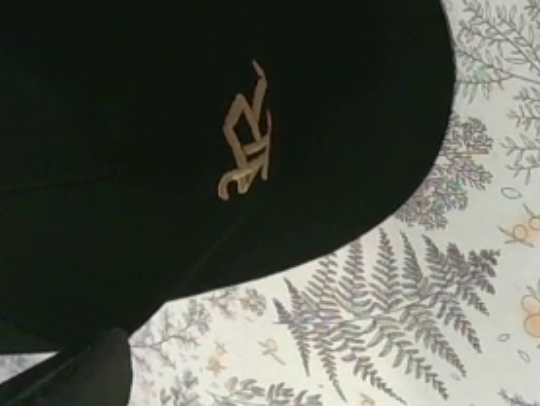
As far as I can tell, the spot at [145, 338] is 56 centimeters from the camera.
Between the spot at [320, 121] and the spot at [490, 389], the one closer to the camera is the spot at [320, 121].
The distance of the spot at [192, 2] from the spot at [320, 121] is about 7 centimeters.
The spot at [192, 2] appears at a camera distance of 25 centimeters.
